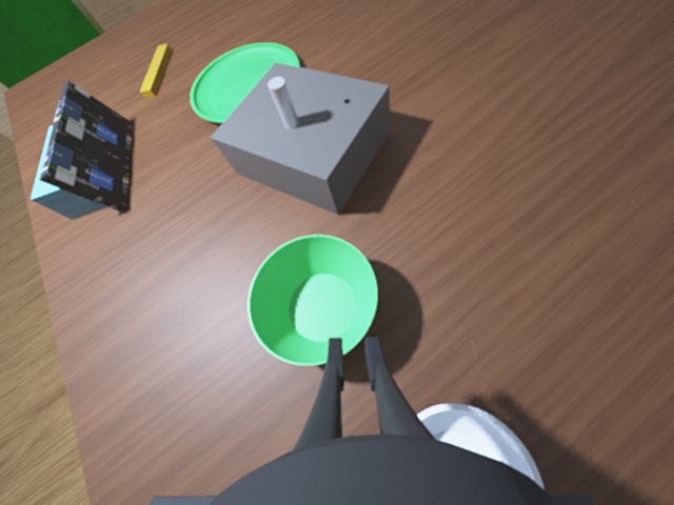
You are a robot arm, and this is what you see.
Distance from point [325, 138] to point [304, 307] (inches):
5.9 in
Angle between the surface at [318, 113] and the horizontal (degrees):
0 deg
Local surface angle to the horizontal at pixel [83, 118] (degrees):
74 deg
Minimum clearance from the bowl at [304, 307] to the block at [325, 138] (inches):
1.8 in
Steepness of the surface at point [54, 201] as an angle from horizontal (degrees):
90 deg
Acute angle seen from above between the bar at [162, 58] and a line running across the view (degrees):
89 deg
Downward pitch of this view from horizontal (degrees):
64 deg
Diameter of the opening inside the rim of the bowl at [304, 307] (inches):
3.8 in
